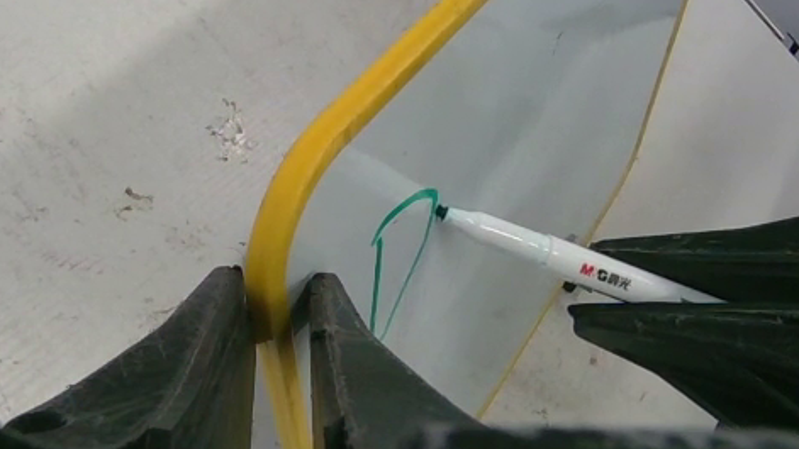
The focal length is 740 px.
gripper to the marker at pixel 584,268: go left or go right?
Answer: right
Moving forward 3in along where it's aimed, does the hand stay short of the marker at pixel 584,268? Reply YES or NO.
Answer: NO
